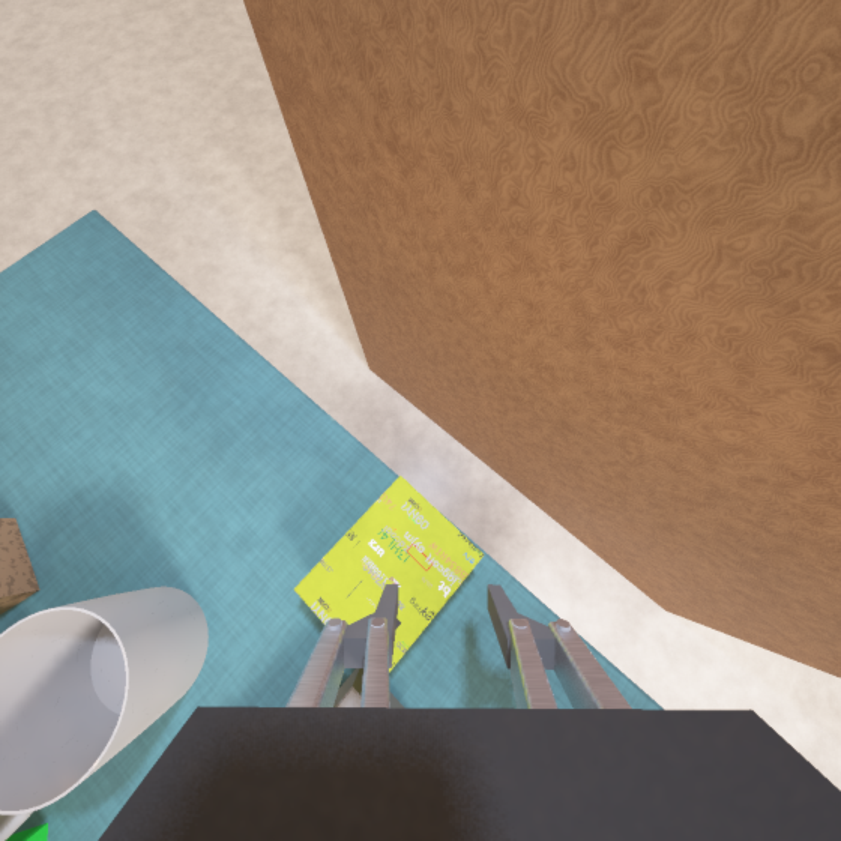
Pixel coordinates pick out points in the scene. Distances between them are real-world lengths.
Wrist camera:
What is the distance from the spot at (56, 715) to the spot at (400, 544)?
18.9 centimeters
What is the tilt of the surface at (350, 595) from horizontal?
0°
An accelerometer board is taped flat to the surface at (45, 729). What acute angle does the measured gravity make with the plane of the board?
3°
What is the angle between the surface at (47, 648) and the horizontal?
87°
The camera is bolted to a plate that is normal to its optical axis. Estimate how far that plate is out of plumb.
74°
